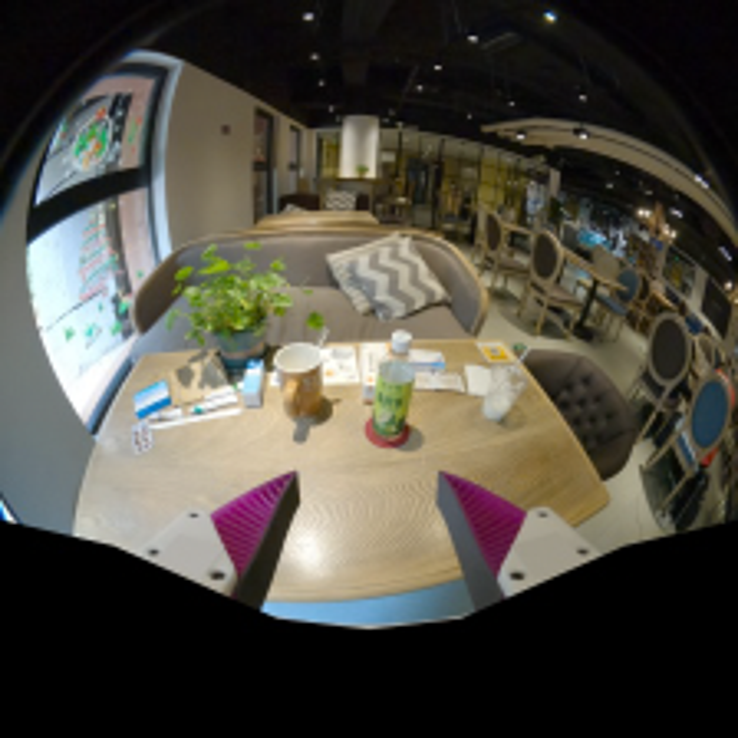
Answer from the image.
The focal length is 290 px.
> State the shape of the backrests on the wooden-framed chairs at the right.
Round or oval
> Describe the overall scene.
A wooden table in a café-like room holds a leafy potted plant, a brown mug, a green-labelled bottle and various papers and small items. A grey sofa with a cushion is behind it, with a window on the left and more chairs and tables on the right. Two gripper fingers reach in from the bottom.
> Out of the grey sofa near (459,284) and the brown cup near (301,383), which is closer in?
the brown cup
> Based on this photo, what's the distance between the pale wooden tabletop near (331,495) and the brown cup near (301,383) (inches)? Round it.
~8 in
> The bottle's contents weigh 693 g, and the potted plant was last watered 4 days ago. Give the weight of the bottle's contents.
693 g
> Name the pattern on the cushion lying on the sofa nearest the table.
Zigzag chevron stripes
